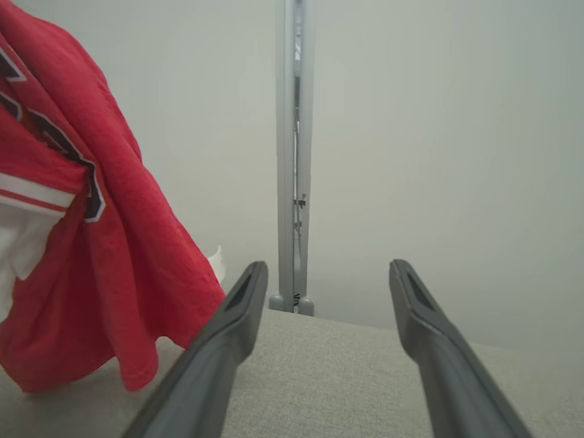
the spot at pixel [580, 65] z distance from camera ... 44.6 centimeters
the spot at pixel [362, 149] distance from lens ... 60.8 centimeters
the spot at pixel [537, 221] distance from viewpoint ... 51.0 centimeters
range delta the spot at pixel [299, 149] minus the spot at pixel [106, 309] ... 42.6 centimeters
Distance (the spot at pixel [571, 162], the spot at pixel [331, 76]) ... 46.4 centimeters
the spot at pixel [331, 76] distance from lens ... 60.3 centimeters
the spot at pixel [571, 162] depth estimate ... 47.4 centimeters
